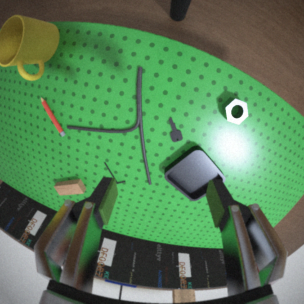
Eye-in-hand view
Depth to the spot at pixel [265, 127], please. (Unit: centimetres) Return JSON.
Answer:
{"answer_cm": 24.4}
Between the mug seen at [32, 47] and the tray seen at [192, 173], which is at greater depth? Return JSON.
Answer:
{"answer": "tray"}
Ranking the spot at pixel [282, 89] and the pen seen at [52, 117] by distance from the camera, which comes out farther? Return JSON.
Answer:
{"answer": "spot at pixel [282, 89]"}
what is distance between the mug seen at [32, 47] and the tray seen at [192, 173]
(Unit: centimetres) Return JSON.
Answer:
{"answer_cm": 36.3}
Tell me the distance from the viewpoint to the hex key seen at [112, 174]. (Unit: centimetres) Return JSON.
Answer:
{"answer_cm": 31.7}
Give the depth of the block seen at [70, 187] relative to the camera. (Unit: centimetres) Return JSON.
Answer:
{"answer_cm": 32.8}
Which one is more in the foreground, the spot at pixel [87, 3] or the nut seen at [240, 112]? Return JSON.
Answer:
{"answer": "nut seen at [240, 112]"}
